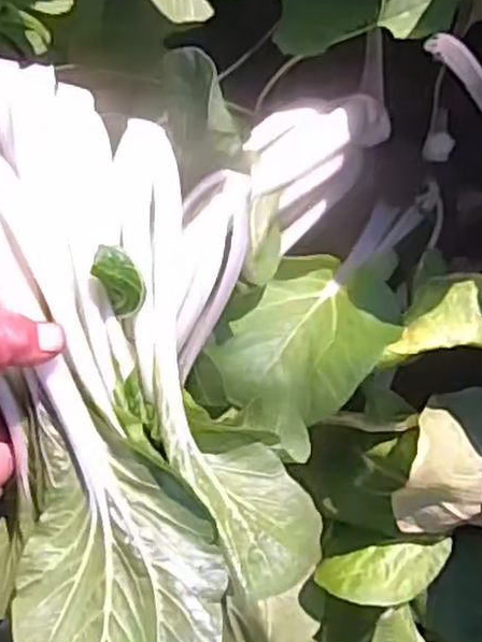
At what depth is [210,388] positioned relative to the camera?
380 millimetres

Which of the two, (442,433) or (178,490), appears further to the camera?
(442,433)

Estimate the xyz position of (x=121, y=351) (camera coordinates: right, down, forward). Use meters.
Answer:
(-0.052, 0.013, 0.328)

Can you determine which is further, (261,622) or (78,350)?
(261,622)

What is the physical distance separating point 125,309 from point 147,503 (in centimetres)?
8.1

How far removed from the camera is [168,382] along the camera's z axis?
33.1 centimetres

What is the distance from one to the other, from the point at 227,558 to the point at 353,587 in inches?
5.88

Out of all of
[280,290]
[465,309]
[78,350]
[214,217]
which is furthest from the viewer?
[280,290]

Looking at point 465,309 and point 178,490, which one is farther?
point 465,309

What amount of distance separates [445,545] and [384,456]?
67 mm

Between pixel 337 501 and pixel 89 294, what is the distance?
22.6cm

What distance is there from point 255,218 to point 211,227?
67 millimetres

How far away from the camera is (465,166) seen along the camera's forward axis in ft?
1.580

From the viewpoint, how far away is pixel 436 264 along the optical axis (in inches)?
16.68

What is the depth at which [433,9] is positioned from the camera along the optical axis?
408 millimetres

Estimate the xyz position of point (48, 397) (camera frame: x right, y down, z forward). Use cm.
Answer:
(-7.8, 3.1, 30.7)

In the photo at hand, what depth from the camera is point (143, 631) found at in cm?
29.8

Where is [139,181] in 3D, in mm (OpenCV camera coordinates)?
(-43, -59, 327)

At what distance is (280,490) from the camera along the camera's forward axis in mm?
352

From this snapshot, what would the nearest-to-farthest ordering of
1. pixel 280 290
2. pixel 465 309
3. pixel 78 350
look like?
pixel 78 350
pixel 465 309
pixel 280 290

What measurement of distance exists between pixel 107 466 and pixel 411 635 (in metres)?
0.235

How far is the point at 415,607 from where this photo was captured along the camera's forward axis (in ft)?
1.500

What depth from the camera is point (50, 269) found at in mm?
302
